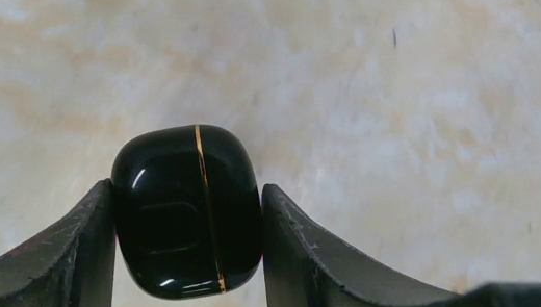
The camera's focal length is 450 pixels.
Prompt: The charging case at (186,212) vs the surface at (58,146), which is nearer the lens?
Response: the charging case at (186,212)

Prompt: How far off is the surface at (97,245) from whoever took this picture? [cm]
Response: 9.9 centimetres from the camera.

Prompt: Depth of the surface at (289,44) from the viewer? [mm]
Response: That's 202 millimetres.

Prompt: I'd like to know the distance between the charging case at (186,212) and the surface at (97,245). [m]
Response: Estimated: 0.033 metres.

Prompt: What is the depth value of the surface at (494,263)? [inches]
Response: About 9.3 inches from the camera.

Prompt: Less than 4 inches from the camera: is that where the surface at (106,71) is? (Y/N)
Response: N.

